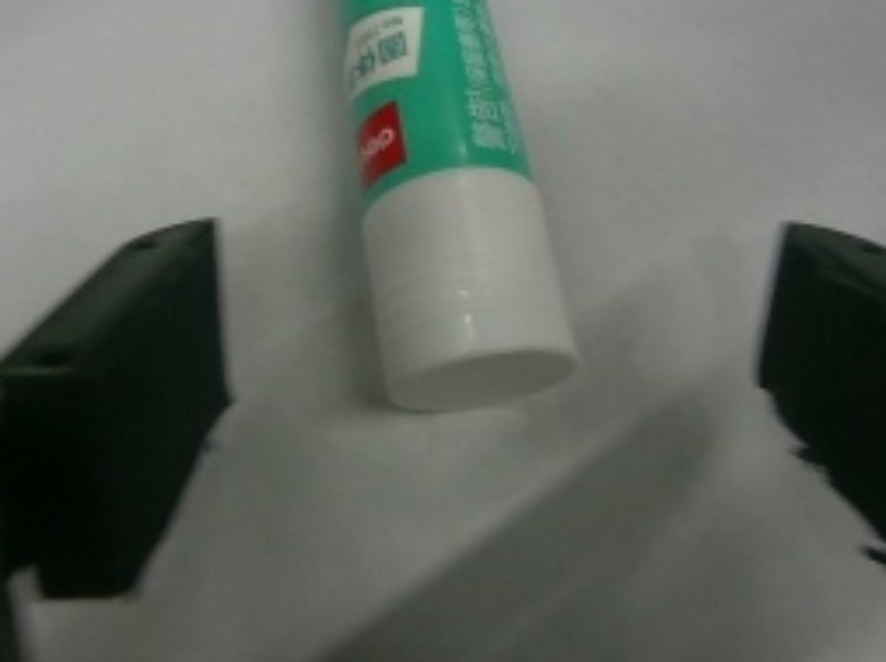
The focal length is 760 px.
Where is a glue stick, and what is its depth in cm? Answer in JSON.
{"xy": [478, 348], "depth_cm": 9.0}
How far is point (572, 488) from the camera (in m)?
0.107
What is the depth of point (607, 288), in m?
0.121
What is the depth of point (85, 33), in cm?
13.6
